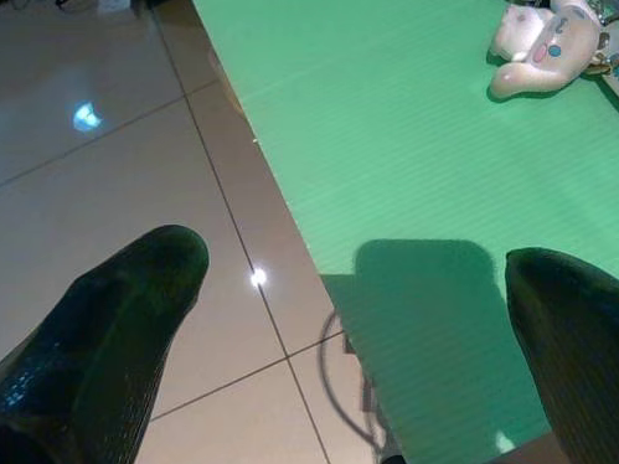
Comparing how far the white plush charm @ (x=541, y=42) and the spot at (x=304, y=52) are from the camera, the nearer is the white plush charm @ (x=541, y=42).
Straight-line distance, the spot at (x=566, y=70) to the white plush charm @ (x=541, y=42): 1.3 cm.
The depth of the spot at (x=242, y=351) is 74.1 cm.
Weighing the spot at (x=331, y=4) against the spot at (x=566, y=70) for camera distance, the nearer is the spot at (x=566, y=70).
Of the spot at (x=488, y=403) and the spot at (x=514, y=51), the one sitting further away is the spot at (x=514, y=51).
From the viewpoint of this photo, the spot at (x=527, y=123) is 18.1 cm away.
